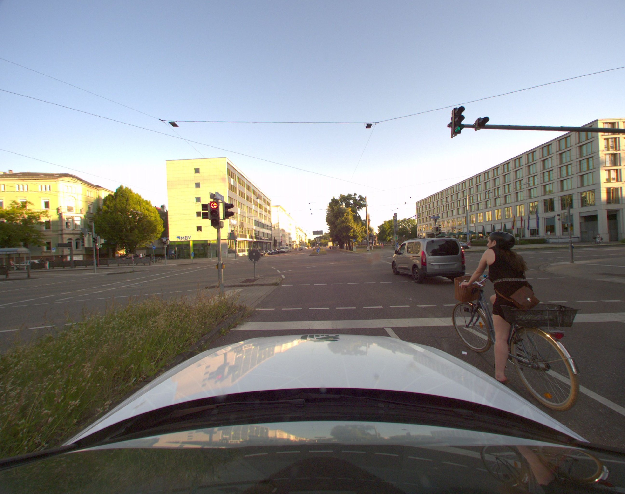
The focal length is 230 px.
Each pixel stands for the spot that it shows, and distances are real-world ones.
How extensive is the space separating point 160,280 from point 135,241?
41.1 m

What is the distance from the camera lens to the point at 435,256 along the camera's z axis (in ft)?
28.3

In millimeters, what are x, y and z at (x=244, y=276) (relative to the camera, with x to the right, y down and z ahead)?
(-4254, 1799, 13736)

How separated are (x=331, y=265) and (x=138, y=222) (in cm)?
5006

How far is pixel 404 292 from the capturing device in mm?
7702

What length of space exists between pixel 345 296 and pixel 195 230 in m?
54.7

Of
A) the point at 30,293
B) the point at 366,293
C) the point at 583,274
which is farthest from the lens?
the point at 30,293

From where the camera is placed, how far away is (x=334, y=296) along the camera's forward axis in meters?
7.41

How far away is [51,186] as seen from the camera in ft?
144

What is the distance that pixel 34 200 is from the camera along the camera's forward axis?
43244mm

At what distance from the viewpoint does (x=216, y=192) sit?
7662 mm

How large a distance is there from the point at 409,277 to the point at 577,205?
61.9m

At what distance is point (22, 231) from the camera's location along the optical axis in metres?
39.4

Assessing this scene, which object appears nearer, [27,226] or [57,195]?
[27,226]

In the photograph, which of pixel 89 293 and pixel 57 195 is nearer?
pixel 89 293

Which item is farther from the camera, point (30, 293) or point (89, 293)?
point (30, 293)

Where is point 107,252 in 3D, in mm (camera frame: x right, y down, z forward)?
(-46625, 1601, 52067)

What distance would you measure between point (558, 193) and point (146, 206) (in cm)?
8941

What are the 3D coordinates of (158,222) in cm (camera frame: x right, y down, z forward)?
(-3519, -509, 5181)

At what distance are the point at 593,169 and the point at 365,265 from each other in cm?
5882

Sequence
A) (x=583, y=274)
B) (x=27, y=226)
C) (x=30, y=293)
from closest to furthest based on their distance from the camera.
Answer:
(x=583, y=274), (x=30, y=293), (x=27, y=226)

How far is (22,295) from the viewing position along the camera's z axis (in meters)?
11.4

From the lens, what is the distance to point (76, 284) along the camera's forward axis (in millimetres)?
14439
